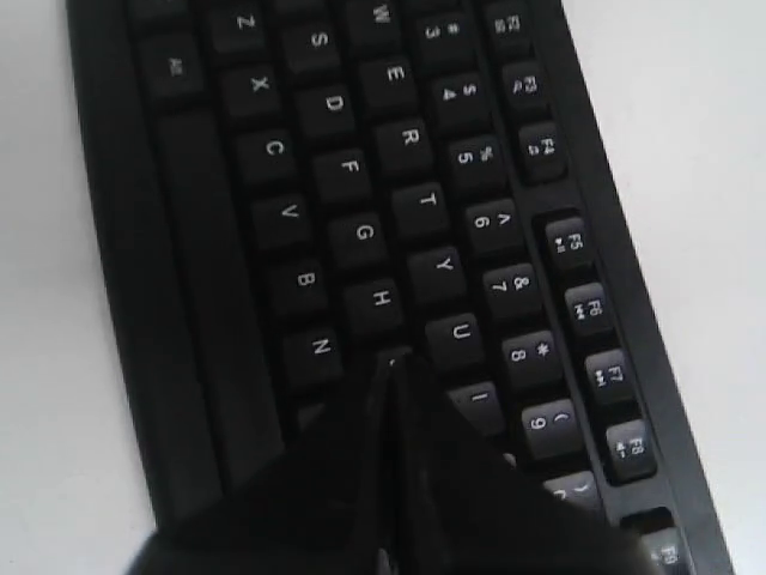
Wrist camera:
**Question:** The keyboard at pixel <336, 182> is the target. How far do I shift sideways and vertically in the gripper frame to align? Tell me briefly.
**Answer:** It's 13 mm left and 38 mm up.

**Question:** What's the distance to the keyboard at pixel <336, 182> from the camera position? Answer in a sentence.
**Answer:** Measured from the camera, the keyboard at pixel <336, 182> is 163 mm away.

